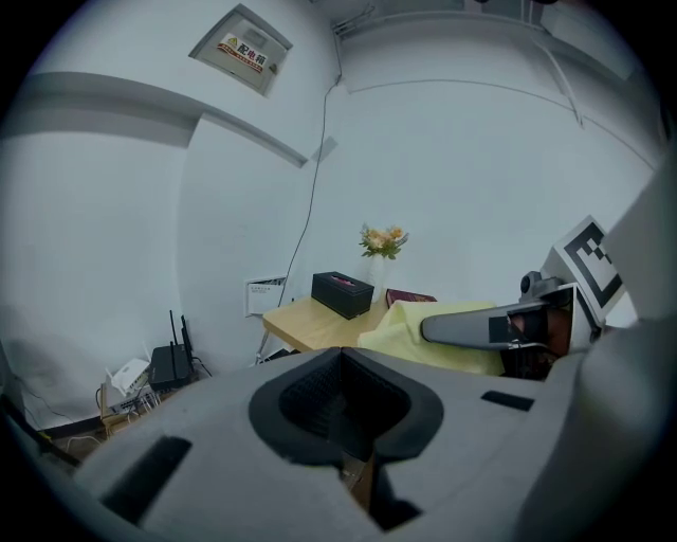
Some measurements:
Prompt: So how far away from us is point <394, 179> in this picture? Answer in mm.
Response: about 780 mm

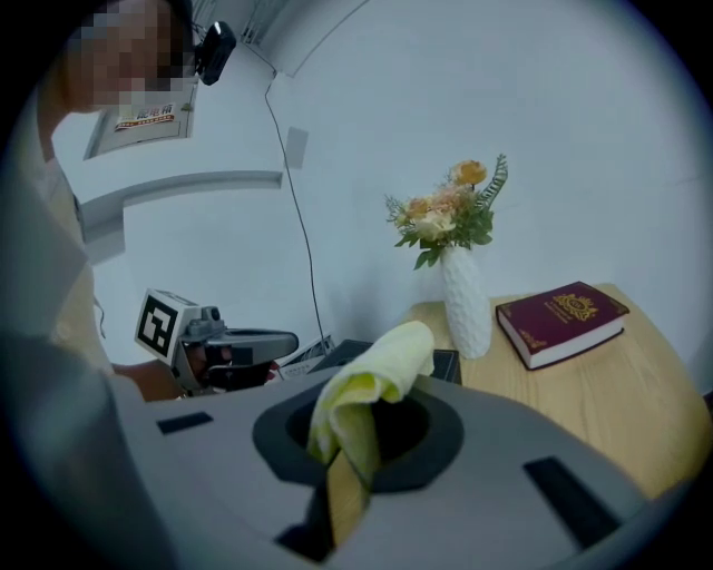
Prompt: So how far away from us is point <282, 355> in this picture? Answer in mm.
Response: about 175 mm

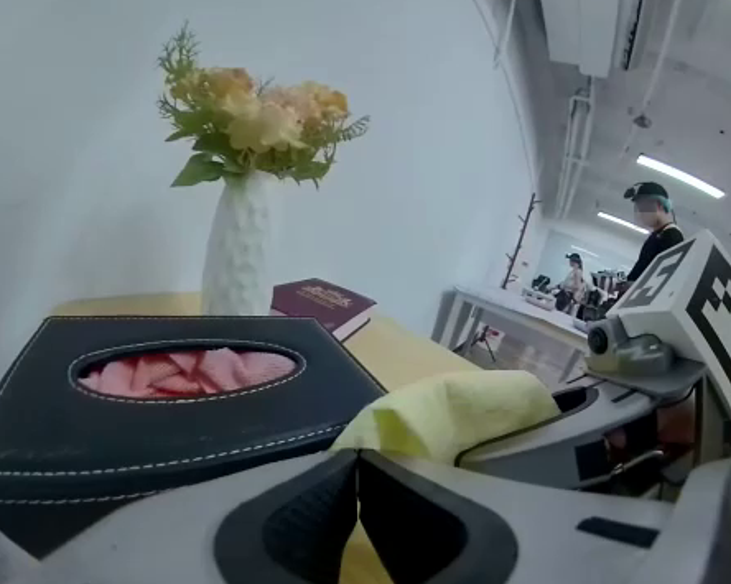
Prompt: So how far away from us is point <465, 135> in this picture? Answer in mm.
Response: about 996 mm

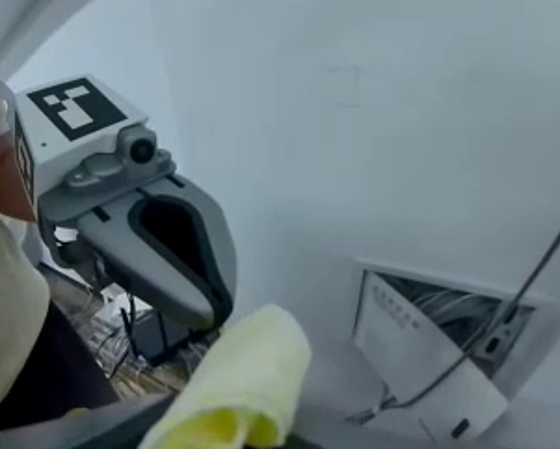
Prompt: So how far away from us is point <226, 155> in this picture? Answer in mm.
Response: about 511 mm

